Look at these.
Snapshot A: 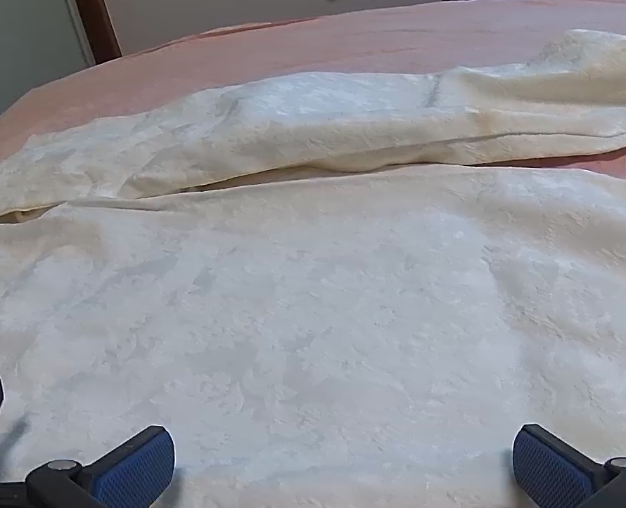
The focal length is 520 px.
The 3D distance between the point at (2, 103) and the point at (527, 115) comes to 1.362 meters.
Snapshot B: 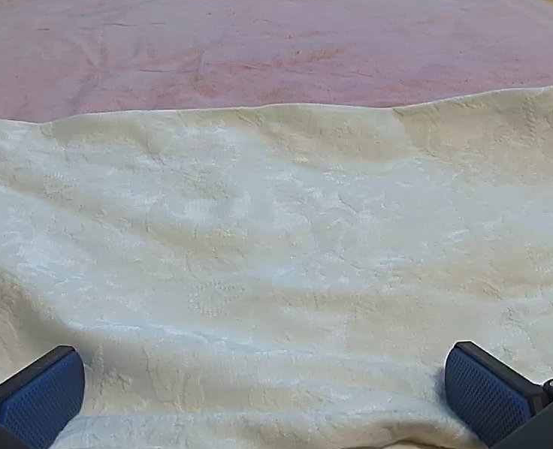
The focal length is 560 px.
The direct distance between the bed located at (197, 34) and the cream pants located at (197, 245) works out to 0.232 meters.
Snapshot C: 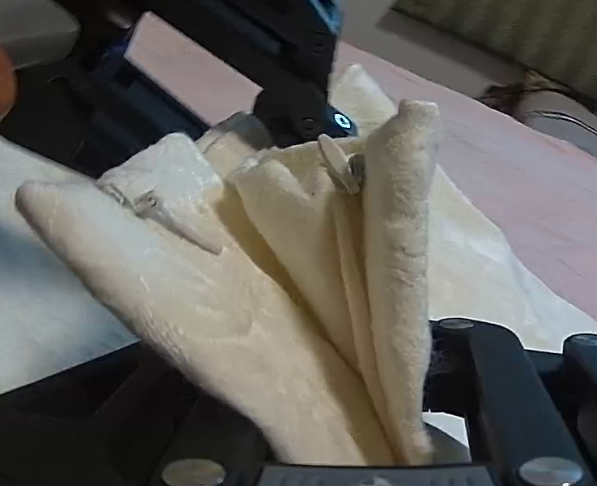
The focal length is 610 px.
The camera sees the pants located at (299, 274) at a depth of 0.093 meters.
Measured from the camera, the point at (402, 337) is 0.085 meters away.
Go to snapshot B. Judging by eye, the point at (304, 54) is 0.343 meters from the camera.
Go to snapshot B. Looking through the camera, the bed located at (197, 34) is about 0.372 meters away.
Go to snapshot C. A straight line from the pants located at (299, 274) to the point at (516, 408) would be 0.038 meters long.
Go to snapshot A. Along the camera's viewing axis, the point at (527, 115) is 0.309 meters out.
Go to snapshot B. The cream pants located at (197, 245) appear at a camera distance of 0.187 meters.
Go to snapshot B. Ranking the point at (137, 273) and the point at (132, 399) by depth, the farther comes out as the point at (137, 273).
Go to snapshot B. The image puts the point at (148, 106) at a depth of 0.279 meters.
